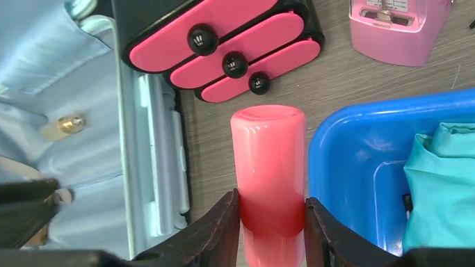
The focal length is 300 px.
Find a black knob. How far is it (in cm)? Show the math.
Position in the image: (204, 41)
Opposite edges: (192, 50), (213, 29)
Apparent size = √((213 − 192)² + (50 − 29)²) = 30 px
Real size ≈ 2.9 cm
Distance = focal length × real size / apparent size = 300 × 2.9 / 30 = 29.0 cm
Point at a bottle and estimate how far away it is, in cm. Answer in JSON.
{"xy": [267, 125], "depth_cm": 11.6}
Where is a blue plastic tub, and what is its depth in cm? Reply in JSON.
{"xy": [364, 137], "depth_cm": 28.0}
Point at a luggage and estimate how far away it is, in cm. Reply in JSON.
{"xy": [83, 126], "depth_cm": 59.0}
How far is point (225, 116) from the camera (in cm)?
46.5
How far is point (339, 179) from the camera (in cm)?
28.5
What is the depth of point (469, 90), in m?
0.220
